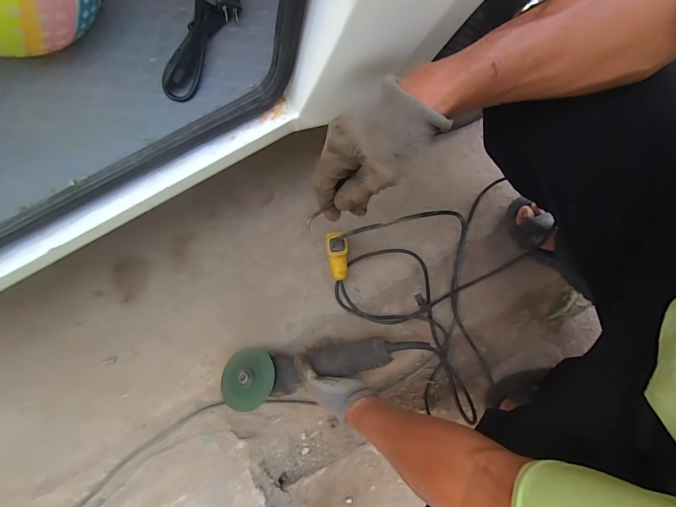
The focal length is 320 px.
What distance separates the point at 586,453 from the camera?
311 mm

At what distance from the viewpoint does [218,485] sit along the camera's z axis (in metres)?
0.563

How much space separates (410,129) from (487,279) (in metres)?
0.497

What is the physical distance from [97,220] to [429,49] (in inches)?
16.94

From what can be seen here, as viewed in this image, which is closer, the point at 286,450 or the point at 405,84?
the point at 405,84

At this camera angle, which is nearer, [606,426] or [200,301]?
[606,426]

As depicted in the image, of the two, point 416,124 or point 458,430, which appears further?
point 458,430

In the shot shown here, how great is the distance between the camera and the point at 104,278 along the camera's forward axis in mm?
661

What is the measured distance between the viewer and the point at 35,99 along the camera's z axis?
0.408 meters

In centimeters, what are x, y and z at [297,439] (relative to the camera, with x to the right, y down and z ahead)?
(-8.0, 36.6, 62.6)

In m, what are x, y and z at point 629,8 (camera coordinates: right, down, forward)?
(0.230, -0.193, 0.251)

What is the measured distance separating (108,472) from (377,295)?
60.9cm

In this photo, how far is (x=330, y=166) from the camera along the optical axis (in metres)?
0.291

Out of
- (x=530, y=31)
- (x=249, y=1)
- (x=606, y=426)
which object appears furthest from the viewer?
(x=249, y=1)

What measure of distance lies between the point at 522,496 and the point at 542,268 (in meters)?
0.547

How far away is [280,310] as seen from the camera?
2.109ft

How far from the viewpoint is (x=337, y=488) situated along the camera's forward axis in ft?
1.926

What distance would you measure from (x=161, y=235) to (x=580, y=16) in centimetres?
72.5

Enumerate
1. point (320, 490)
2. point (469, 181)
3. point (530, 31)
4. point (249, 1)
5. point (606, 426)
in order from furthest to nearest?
point (469, 181) > point (320, 490) > point (249, 1) > point (606, 426) > point (530, 31)

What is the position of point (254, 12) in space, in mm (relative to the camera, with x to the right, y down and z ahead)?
(-112, -322, 425)

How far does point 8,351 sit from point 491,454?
867 mm

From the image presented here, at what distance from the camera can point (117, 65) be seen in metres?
0.412

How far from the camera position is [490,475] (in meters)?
0.284
